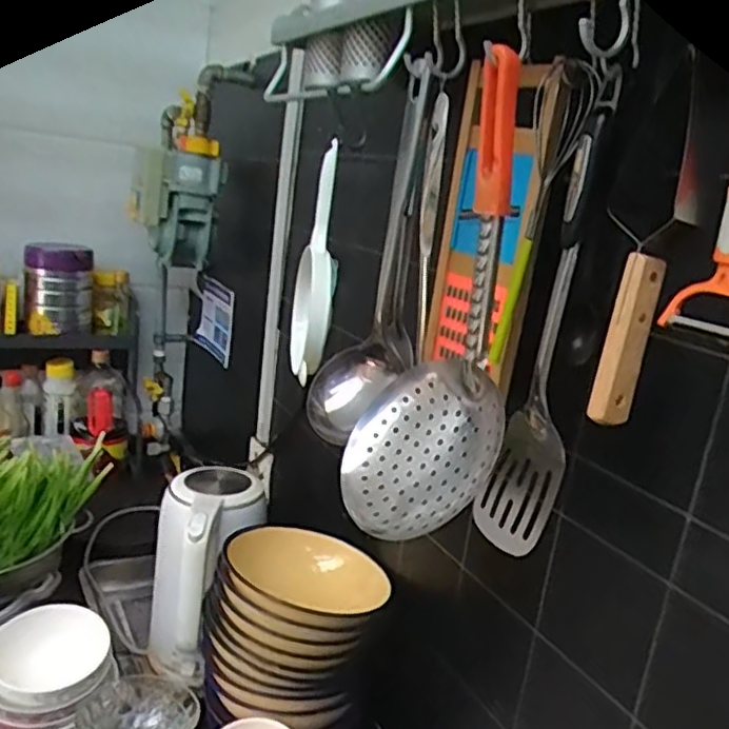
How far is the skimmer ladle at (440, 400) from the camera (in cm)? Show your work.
Endpoints: (518, 62), (353, 523)
True size ≈ 34.8 cm
Apparent size = √((518 − 353)² + (523 − 62)²) = 490 px
Focal length ≈ 700 px
Distance from the camera = focal length × true size ÷ apparent size = 700 × 34.8 ÷ 490 = 49.7 cm
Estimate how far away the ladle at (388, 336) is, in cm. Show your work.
Endpoints: (432, 60), (319, 437)
True size ≈ 32.1 cm
Apparent size = √((432 − 319)² + (437 − 60)²) = 394 px
Distance from the camera = focal length × true size ÷ apparent size = 700 × 32.1 ÷ 394 = 57.0 cm
